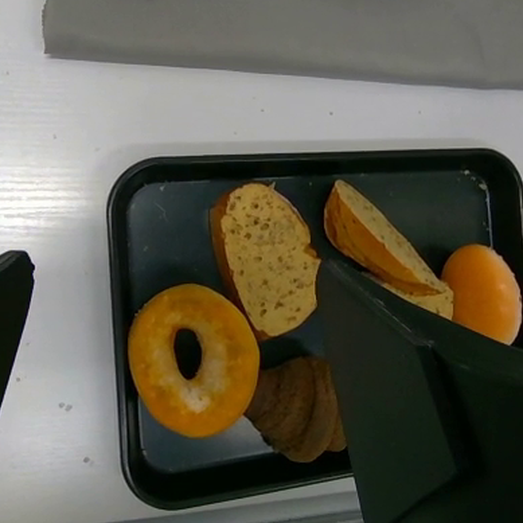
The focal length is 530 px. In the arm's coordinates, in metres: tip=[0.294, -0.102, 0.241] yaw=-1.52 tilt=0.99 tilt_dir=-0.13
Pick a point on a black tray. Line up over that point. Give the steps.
Black tray: at (451, 199)
Going straight down, the gripper lands at: (100, 257)
Error right in the picture ≈ 0.291 m
Error up in the picture ≈ 0.049 m
Picture right, in the arm's axes = (cos(yaw), sin(yaw)) = (cos(-1.52), sin(-1.52)) = (0.051, -0.999)
Picture up, in the arm's axes = (-sin(yaw), cos(yaw)) = (0.999, 0.051)
Move = error right × picture right + error up × picture up = 0.291 × (0.051, -0.999) + 0.049 × (0.999, 0.051) = (0.064, -0.288) m
Target = tip + move = (0.294, -0.102) + (0.064, -0.288) = (0.358, -0.390) m
Distance to move = √(0.064² + (-0.288)²) = 0.295 m
Lined up to begin with (within 0.02 m)? 0.295 ≥ 0.02, so no
